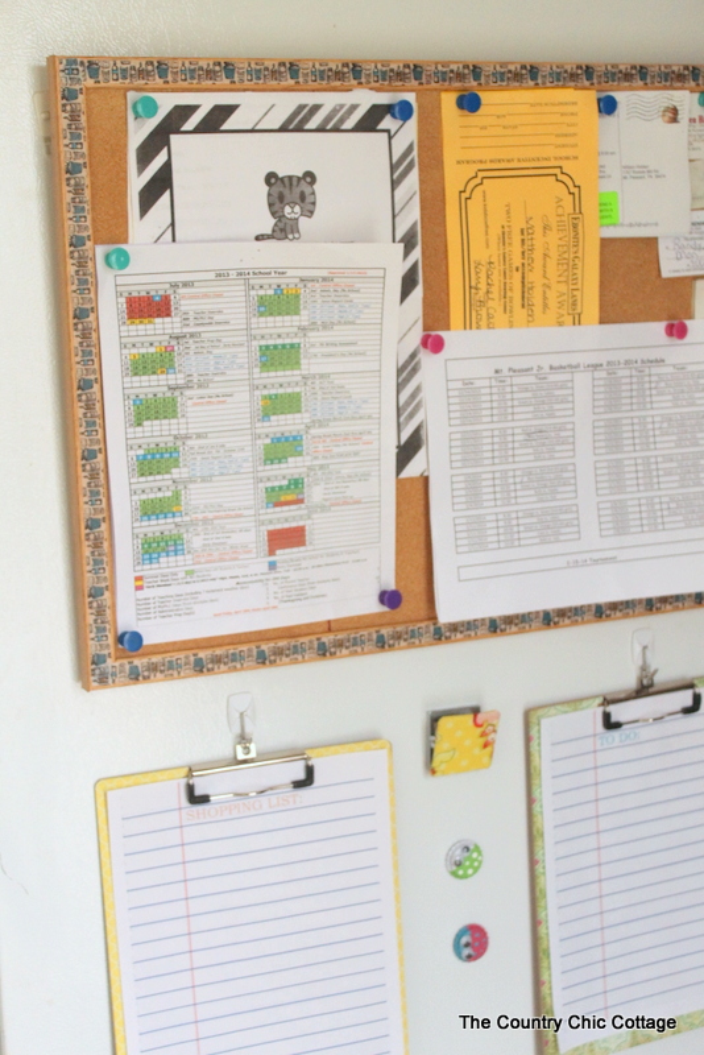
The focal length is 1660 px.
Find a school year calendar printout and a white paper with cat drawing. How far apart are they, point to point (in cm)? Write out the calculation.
School year calendar printout: pixel (248, 433), depth ≈ 120.4 cm
White paper with cat drawing: pixel (268, 182), depth ≈ 118.3 cm
Gap across the image ≈ 17.8 cm
Depth gap = 120.4 - 118.3 = 2.1 cm
Distance = sqrt(gap across the image^2 + depth gap^2) = sqrt(17.8^2 + 2.1^2) = 17.9 cm
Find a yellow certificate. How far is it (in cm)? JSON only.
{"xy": [521, 210], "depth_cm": 125.5}
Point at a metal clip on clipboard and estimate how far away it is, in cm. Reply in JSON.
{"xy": [248, 762], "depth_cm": 123.2}
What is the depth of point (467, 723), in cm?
128.6
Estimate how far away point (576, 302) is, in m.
1.281
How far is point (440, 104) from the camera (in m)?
1.228
